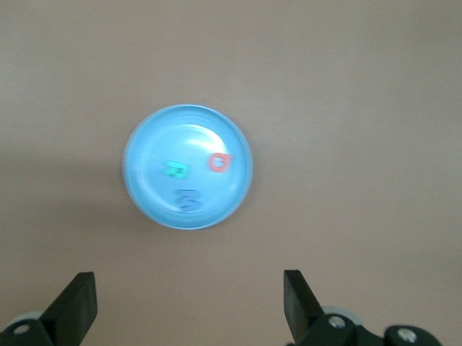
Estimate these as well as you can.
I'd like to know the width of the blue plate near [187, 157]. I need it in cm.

20.3 cm

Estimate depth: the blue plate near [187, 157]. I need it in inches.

20.5 in

